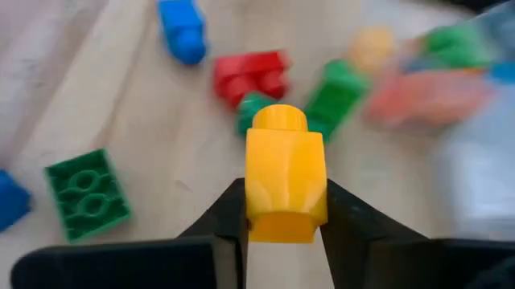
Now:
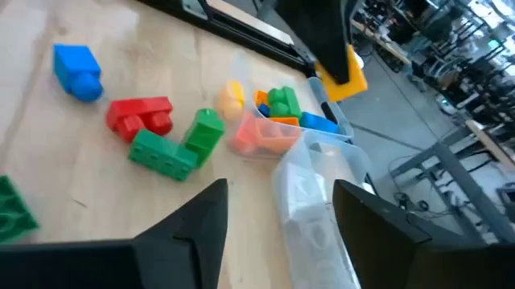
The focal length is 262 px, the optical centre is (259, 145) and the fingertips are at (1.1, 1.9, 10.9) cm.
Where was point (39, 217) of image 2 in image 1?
[135, 200]
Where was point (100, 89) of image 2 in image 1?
[204, 47]
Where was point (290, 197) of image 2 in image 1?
[472, 195]
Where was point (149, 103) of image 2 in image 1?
[258, 59]
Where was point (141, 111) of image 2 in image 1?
[249, 71]
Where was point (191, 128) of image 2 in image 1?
[318, 88]
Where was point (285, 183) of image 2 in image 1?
[459, 176]
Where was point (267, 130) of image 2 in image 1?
[425, 93]
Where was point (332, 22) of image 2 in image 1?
out of view
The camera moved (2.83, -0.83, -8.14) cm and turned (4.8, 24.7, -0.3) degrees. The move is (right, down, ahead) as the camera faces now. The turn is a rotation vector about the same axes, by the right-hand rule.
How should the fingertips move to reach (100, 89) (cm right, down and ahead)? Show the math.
In image 1: (204, 47)
Lens distortion: small
With the camera's turn undone = (204, 47) rotated by (-4.8, -24.7, 0.3) degrees = (70, 53)
Shift in y = 53 − 89 = -36 px
Pixels from centre = 53 − 145 = -92 px
Depth = (focal length × move down − pixels from centre × move ahead) / shift = (262 × (-0.83) − (-92) × (-8.14)) / (-36) = (-217.46 − 748.88) / (-36) = -966.34 / (-36) = 26.8 cm
Right of the camera ≈ -16.4 cm
Down from the camera ≈ -5.9 cm
From the fingertips = (right, down, depth) − fingertips = (-16.4, -5.9, 26.8) − (1.1, 1.9, 10.9) = (-17.5, -7.8, 15.9) cm
Between the fingers? no
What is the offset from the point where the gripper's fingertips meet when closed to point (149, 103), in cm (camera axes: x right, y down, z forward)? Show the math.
In image 1: (258, 59)
Lens distortion: small
With the camera's turn undone = (258, 59) rotated by (-4.8, -24.7, 0.3) degrees = (139, 75)
Shift in y = 75 − 103 = -28 px
Pixels from centre = 75 − 145 = -70 px
Depth = (focal length × move down − pixels from centre × move ahead) / shift = (262 × (-0.83) − (-70) × (-8.14)) / (-28) = (-217.46 − 569.8) / (-28) = -787.26 / (-28) = 28.1 cm
Right of the camera = (x − centre x) × depth / focal length = (149 − 259) × 28.1 / 262 = -11.8 cm
Down from the camera = (y − centre y) × depth / focal length = (103 − 145) × 28.1 / 262 = -4.5 cm
From the fingertips = (right, down, depth) − fingertips = (-11.8, -4.5, 28.1) − (1.1, 1.9, 10.9) = (-12.9, -6.4, 17.2) cm
Between the fingers? no
